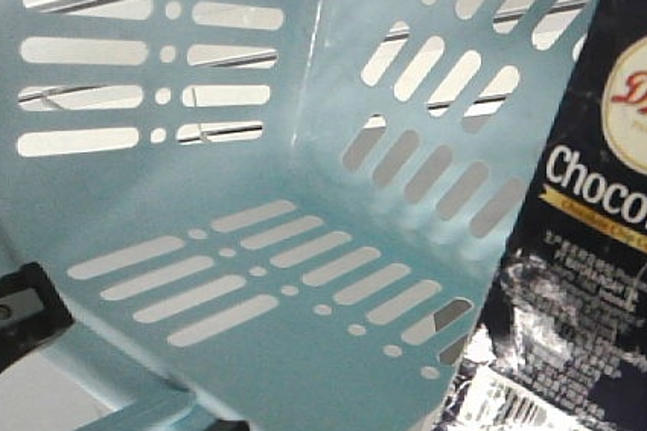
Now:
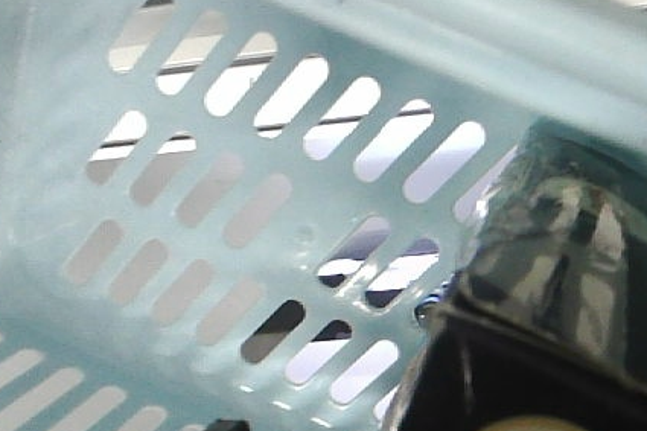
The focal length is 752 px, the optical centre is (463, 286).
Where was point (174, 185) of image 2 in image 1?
[427, 81]
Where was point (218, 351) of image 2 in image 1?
[452, 224]
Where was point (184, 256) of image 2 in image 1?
[431, 142]
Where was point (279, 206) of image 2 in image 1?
[508, 93]
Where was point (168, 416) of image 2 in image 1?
[410, 271]
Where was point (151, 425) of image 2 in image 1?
[398, 275]
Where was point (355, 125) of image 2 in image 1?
[575, 16]
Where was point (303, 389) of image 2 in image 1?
hidden
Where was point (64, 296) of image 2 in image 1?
[339, 179]
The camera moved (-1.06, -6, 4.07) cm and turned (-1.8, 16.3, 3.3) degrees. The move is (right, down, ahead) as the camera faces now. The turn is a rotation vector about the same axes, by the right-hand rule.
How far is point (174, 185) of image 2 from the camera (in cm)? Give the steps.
In image 1: (427, 81)
Lens distortion: small
Corrected for the turn = (427, 81) rotated by (1.8, -16.3, -3.3) degrees = (188, 51)
Parallax in y = 51 - 185 = -134 px
Pixels from centre = 51 - 286 = -235 px
Depth = (focal length * move down - pixels from centre * move ahead) / parallax = (752 * (-6) - (-235) * 4.07) / (-134) = (-4512 - (-956.45)) / (-134) = -3555.55 / (-134) = 26.5 cm
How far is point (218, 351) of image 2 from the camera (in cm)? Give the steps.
In image 1: (452, 224)
Lens distortion: small
Corrected for the turn = (452, 224) rotated by (1.8, -16.3, -3.3) degrees = (226, 204)
Parallax in y = 204 - 351 = -147 px
Pixels from centre = 204 - 286 = -82 px
Depth = (focal length * move down - pixels from centre * move ahead) / parallax = (752 * (-6) - (-82) * 4.07) / (-147) = (-4512 - (-333.74)) / (-147) = -4178.26 / (-147) = 28.4 cm
